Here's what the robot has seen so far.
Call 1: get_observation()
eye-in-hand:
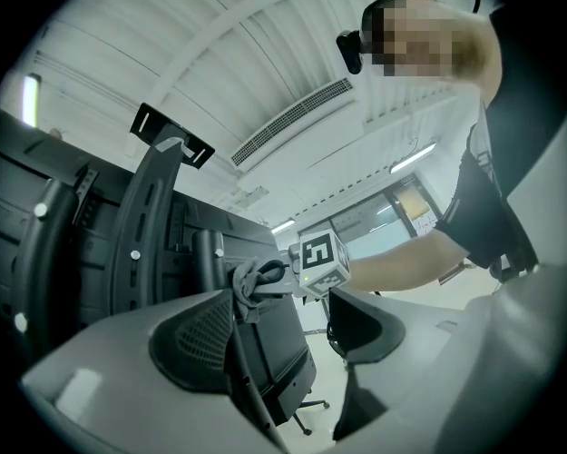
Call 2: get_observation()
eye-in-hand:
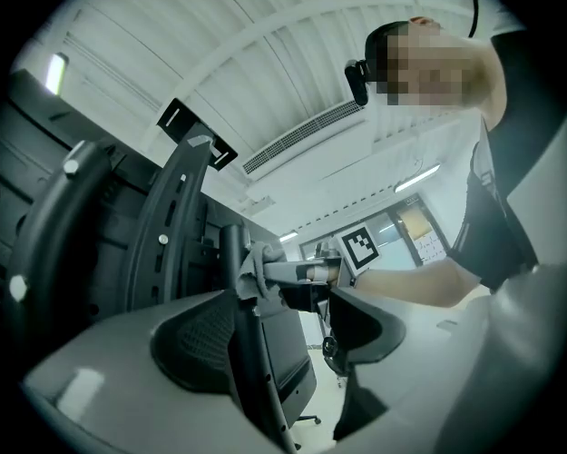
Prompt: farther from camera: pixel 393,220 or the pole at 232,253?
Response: pixel 393,220

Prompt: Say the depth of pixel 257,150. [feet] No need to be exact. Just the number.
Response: 5

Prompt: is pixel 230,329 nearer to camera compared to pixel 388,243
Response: Yes.

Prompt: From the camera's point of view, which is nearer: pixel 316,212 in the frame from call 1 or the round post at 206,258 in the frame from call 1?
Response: round post at 206,258 in the frame from call 1

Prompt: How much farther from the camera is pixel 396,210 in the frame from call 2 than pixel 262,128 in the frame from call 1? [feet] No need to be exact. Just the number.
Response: 6

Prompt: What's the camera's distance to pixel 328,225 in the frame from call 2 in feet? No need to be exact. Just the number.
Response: 12

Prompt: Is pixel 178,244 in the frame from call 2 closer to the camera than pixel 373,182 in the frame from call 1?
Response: Yes.

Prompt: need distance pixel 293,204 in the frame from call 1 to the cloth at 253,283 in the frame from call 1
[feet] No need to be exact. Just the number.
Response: 10

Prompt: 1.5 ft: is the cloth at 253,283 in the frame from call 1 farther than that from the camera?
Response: No.

